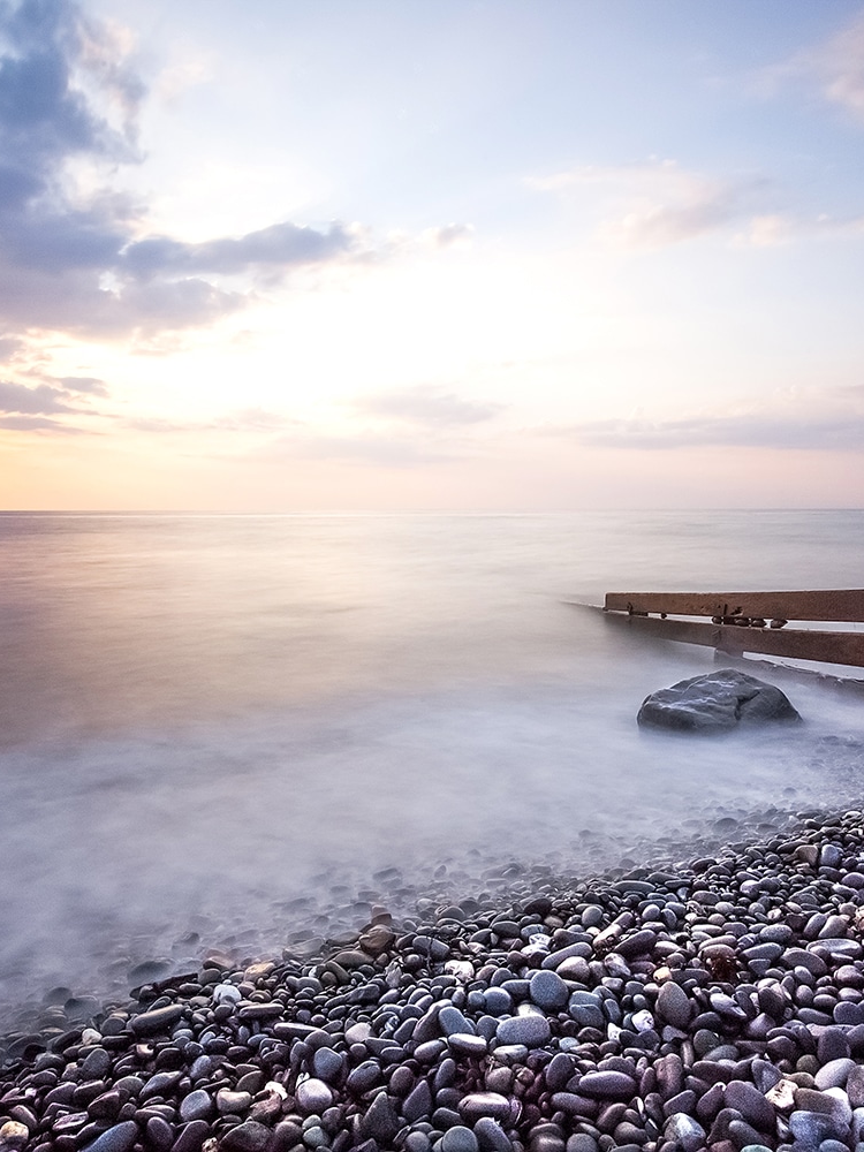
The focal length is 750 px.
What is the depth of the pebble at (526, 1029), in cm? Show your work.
Edge pixels: (497, 1027), (551, 1033)
Physical size ~ 18.7 cm
Size in the image = sqrt((551 - 497)**2 + (1033 - 1027)**2) = 54 px
Depth = focal length * physical size / size in the image = 750 * 18.7 / 54 = 259.7 cm
